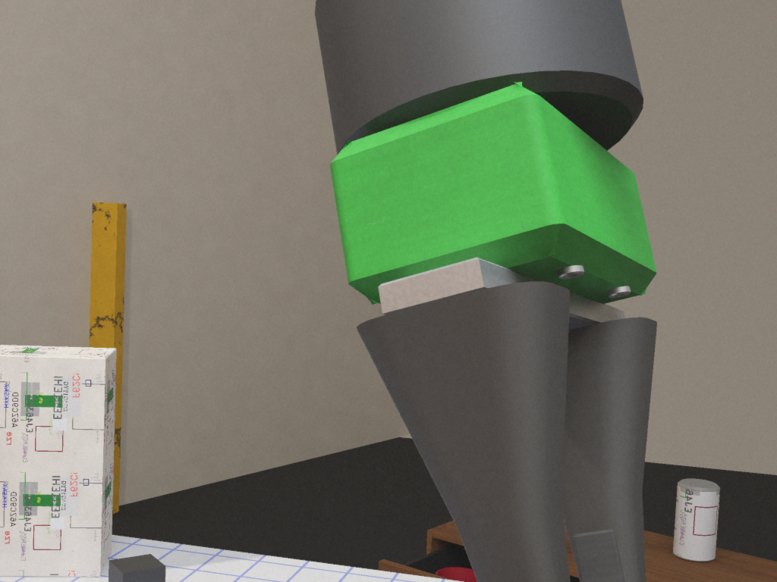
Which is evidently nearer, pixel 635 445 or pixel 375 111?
pixel 375 111

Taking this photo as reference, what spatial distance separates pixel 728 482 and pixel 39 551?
4354 millimetres

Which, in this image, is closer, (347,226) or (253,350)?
(347,226)

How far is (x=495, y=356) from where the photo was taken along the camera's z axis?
0.584 feet

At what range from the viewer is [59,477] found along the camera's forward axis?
837 millimetres

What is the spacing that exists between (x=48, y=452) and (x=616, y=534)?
27.22 inches

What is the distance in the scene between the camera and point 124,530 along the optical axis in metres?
3.665

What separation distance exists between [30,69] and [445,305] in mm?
3610

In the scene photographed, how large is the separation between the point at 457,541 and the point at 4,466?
102.7cm

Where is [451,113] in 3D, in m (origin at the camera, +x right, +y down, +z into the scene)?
(0.012, -0.034, 0.199)

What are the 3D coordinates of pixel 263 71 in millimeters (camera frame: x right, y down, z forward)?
(-525, -923, 4367)

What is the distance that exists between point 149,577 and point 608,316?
64.0 cm

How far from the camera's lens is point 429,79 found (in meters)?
0.202

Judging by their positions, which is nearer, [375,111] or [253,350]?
[375,111]

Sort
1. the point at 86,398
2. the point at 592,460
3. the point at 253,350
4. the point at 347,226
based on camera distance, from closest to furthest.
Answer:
the point at 347,226, the point at 592,460, the point at 86,398, the point at 253,350

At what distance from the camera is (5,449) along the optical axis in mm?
831

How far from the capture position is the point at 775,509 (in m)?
4.315

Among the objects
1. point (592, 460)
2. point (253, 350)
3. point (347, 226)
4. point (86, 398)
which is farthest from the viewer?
point (253, 350)

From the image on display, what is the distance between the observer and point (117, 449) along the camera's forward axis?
382.7 cm

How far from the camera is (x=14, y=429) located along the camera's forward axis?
83.0cm

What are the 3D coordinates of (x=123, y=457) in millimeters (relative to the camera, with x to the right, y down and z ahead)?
(-1007, 633, 3947)

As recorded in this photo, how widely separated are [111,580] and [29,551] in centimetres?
8.0

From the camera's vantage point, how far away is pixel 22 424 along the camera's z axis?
83.1 centimetres
